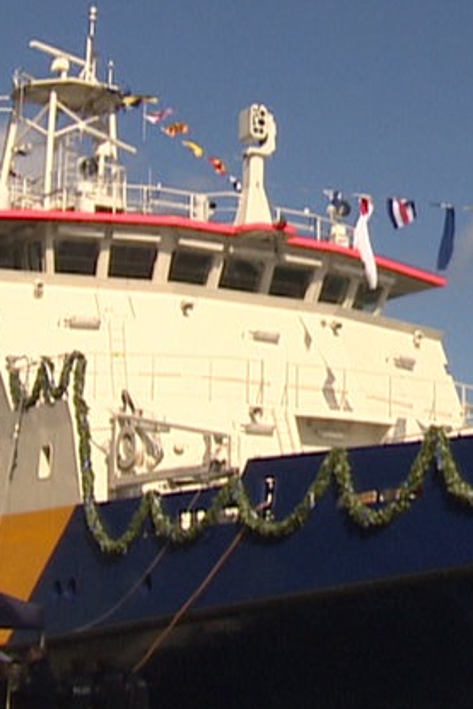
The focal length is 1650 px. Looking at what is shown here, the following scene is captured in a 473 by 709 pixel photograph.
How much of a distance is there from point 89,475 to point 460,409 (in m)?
5.47

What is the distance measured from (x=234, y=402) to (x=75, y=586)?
265 cm

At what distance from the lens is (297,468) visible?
1374 centimetres

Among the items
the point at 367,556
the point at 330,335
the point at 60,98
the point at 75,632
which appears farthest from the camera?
the point at 60,98

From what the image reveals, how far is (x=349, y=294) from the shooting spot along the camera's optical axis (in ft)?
65.0

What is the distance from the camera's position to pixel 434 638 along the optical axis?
12.6 m

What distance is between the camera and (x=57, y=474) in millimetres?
15931

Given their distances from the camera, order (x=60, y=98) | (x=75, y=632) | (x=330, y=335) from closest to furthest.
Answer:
(x=75, y=632)
(x=330, y=335)
(x=60, y=98)

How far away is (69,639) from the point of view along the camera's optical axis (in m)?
15.4

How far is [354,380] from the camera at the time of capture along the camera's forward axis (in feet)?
58.8

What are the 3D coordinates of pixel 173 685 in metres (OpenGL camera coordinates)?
(-0.57, -2.98, -14.77)

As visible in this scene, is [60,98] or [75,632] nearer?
[75,632]

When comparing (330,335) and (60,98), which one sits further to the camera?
(60,98)

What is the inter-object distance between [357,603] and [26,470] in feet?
15.2

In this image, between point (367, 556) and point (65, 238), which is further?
point (65, 238)

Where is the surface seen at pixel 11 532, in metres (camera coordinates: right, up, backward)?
(-2.28, -1.80, -16.56)

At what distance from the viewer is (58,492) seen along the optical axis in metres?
15.9

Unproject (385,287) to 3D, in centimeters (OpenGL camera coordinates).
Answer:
(180, 81, -2026)

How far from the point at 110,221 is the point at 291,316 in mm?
2252

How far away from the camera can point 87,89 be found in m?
22.9

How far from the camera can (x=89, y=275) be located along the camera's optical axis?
18.6 meters

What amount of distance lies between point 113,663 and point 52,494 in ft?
6.25

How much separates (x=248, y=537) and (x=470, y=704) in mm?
2418
